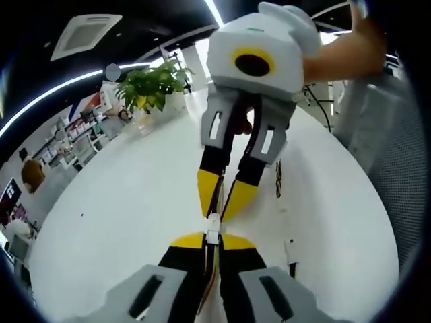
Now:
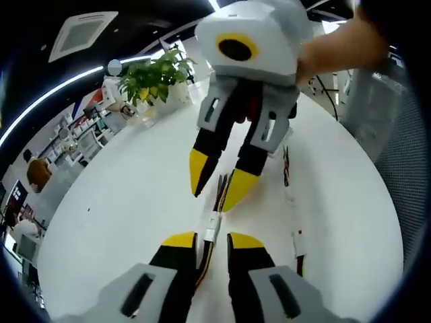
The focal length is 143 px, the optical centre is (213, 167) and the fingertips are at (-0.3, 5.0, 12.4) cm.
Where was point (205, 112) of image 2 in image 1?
[209, 126]
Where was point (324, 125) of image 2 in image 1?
[317, 136]
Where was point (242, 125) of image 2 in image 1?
[240, 136]
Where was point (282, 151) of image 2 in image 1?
[276, 162]
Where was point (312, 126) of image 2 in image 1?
[306, 137]
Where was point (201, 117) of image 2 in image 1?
[204, 132]
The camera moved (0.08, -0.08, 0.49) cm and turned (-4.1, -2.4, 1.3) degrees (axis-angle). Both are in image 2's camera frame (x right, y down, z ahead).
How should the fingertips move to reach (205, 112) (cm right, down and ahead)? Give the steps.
Match in image 1: (209, 126)
Lens distortion: small
With the camera's turn undone = (209, 126) rotated by (4.1, 2.4, -1.3) degrees = (214, 115)
Disparity in x = 214 - 205 = 9 px, too small to triangulate
Depth ≈ 13.2 cm
Right of the camera ≈ -0.7 cm
Down from the camera ≈ -5.4 cm
From the fingertips = (right, down, depth) - fingertips = (-0.7, -5.4, 13.2) - (-0.3, 5.0, 12.4) = (-0.4, -10.4, 0.8) cm
Would closing now pinch that exact spot? no
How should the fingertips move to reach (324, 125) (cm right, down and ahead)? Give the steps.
Match in image 1: (317, 136)
Lens distortion: too large to triangulate
Depth ≈ 20.3 cm
Right of the camera ≈ 21.4 cm
Down from the camera ≈ -8.1 cm
From the fingertips = (right, down, depth) - fingertips = (21.4, -8.1, 20.3) - (-0.3, 5.0, 12.4) = (21.7, -13.1, 7.9) cm
Would closing now pinch that exact spot? no
